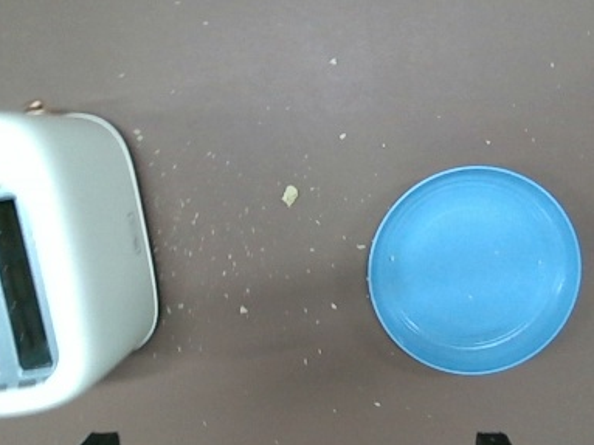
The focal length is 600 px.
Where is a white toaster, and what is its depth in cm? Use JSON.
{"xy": [14, 214], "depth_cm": 44.8}
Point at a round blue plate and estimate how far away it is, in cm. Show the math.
Position in the image: (476, 258)
Edges: (369, 270), (580, 270)
Apparent span = 580 - 369 = 211 px
Actual span: about 19.9 cm
Distance from the camera = focal length * actual span / apparent span = 600 * 19.9 / 211 = 56.6 cm
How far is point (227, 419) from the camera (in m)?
0.61
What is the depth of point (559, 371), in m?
0.60
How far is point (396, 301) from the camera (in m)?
0.58
